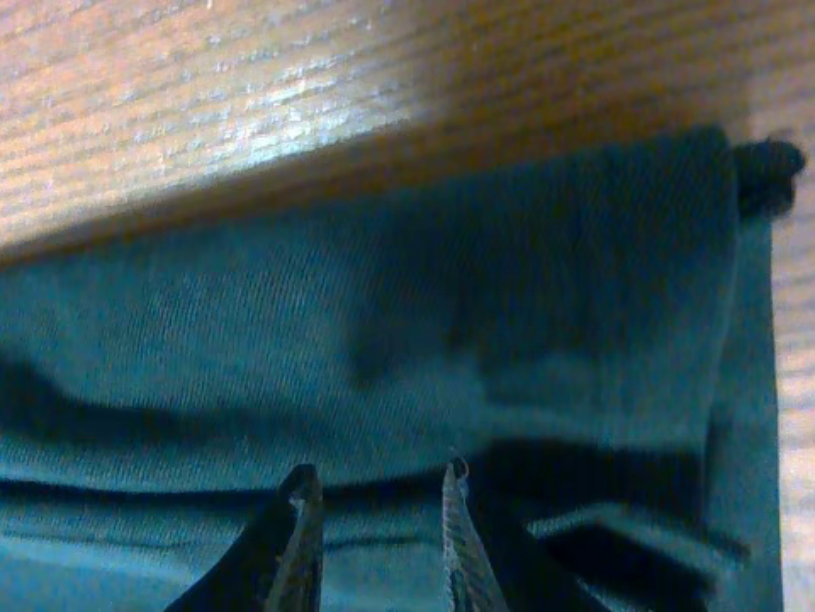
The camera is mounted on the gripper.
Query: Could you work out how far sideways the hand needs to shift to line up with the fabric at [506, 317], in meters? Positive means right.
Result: 0.023
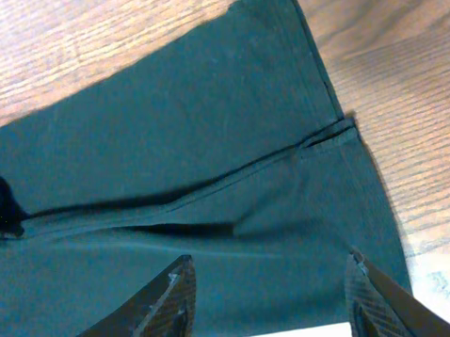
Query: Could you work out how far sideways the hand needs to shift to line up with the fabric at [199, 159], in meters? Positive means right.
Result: -0.064
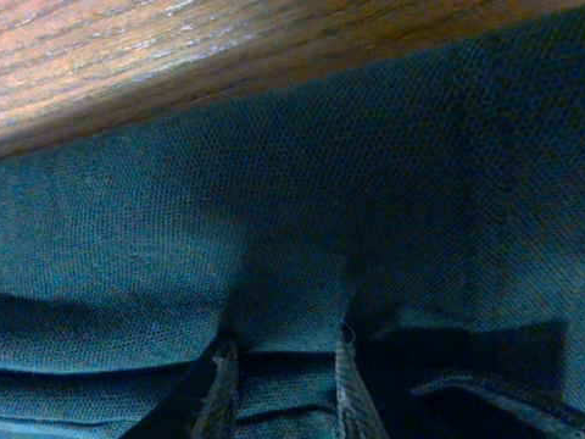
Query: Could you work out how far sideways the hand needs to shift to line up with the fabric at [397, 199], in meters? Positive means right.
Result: 0.022
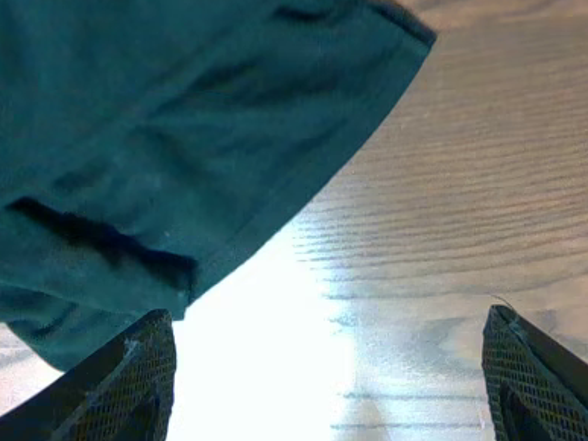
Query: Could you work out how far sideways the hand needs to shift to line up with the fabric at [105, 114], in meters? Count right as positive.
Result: -0.132
